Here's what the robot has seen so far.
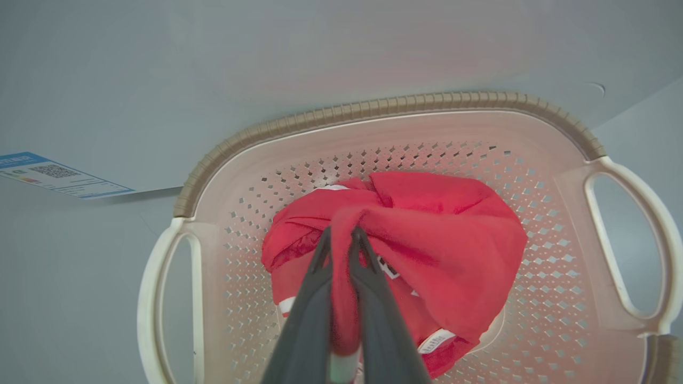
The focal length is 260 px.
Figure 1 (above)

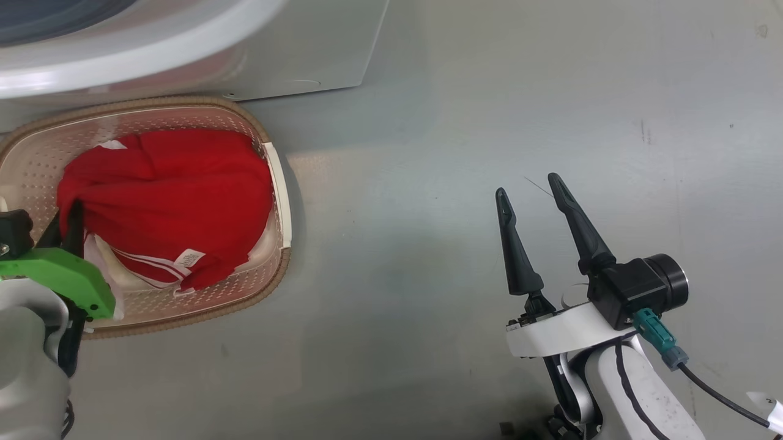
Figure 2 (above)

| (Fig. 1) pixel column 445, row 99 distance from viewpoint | 0.174 metres |
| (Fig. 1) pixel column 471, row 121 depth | 0.181 metres |
